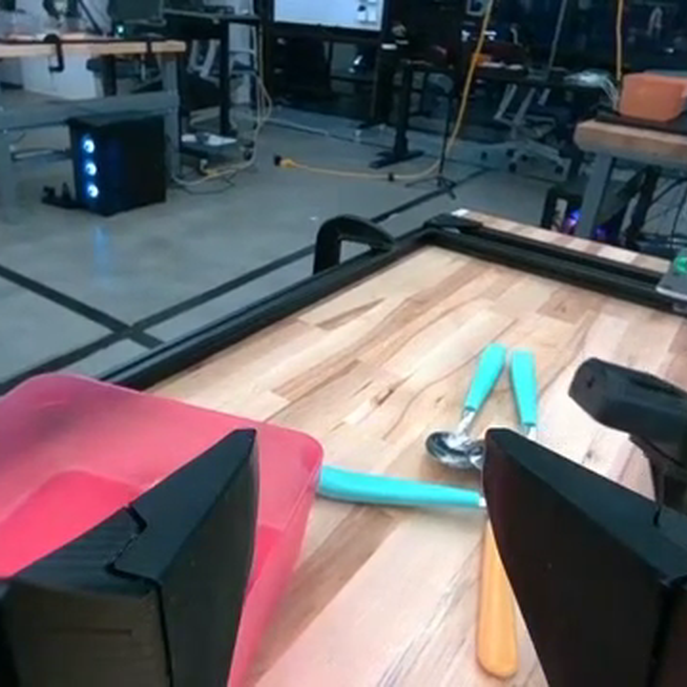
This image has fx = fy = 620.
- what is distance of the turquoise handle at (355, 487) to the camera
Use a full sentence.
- The turquoise handle at (355, 487) sits 390 millimetres from the camera.
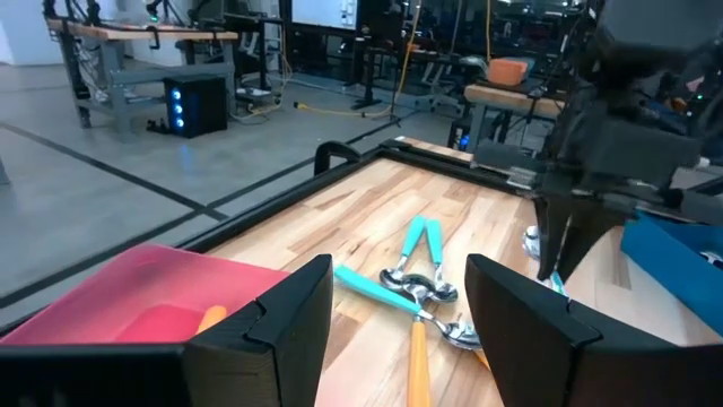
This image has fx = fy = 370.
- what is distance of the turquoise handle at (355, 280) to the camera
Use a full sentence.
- The turquoise handle at (355, 280) sits 425 millimetres from the camera.
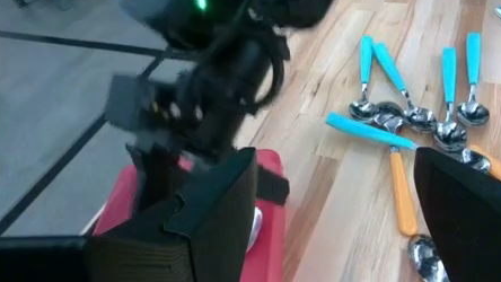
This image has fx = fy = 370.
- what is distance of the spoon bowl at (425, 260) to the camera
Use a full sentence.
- The spoon bowl at (425, 260) sits 341 millimetres from the camera.
